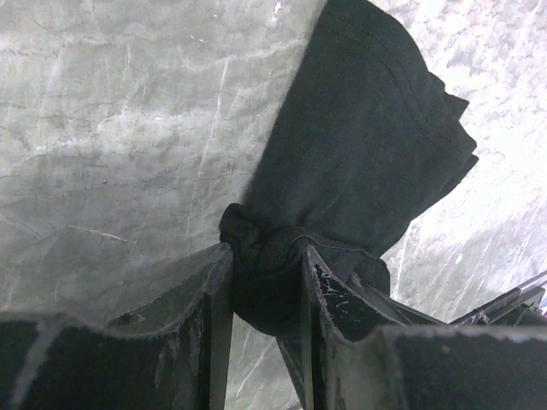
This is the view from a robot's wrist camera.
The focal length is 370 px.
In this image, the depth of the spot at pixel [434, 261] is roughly 27.7 centimetres.
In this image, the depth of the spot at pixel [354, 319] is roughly 7.4 centimetres.
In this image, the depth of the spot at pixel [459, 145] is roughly 21.1 centimetres.
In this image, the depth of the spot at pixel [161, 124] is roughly 12.0 centimetres.
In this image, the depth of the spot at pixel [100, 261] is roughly 12.3 centimetres.
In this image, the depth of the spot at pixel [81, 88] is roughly 10.3 centimetres.
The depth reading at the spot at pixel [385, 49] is 15.4 centimetres.
